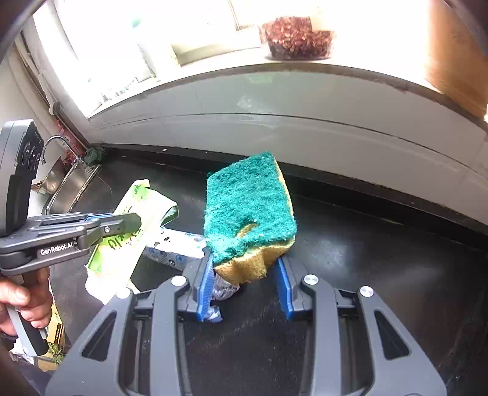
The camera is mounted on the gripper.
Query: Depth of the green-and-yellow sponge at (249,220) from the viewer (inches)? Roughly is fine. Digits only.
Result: 4
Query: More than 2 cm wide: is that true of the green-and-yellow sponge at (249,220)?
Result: yes
